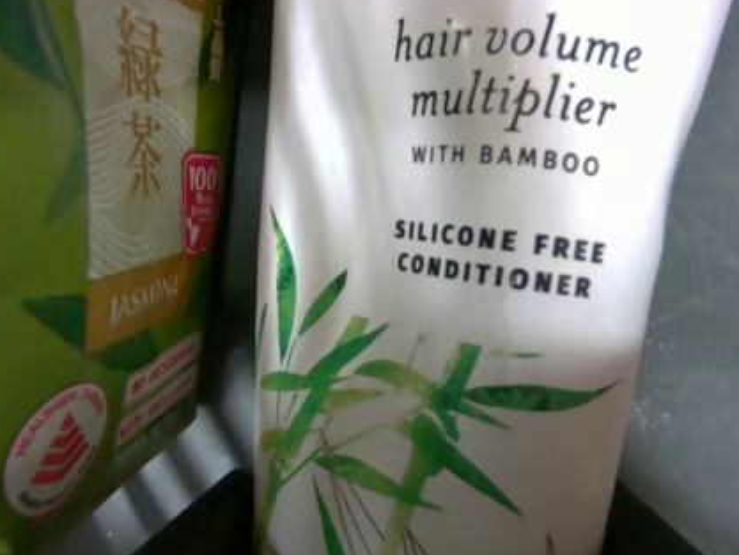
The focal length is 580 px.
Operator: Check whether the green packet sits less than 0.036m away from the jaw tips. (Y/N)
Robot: N
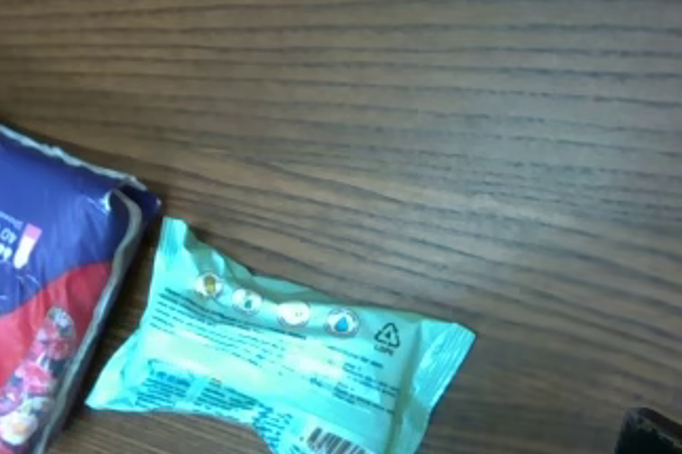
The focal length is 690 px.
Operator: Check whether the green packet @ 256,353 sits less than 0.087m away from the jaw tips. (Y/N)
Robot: N
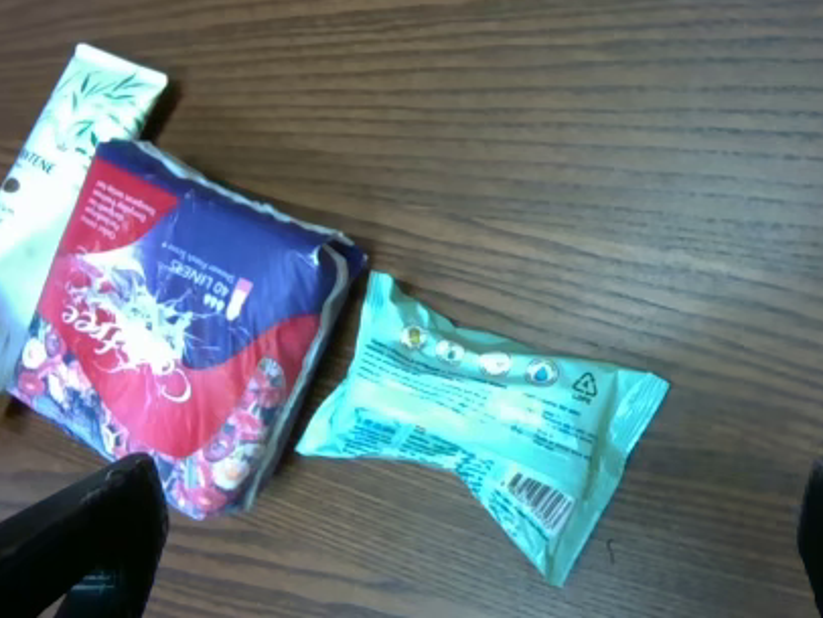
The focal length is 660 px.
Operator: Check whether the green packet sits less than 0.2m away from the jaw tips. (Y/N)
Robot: Y
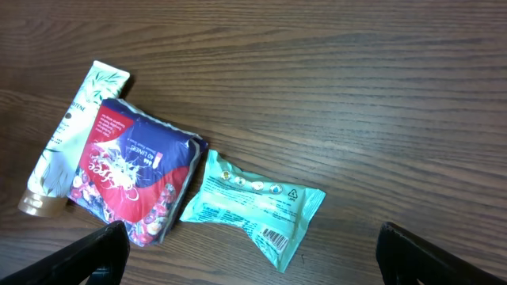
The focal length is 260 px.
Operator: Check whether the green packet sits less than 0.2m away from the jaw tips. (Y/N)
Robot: Y
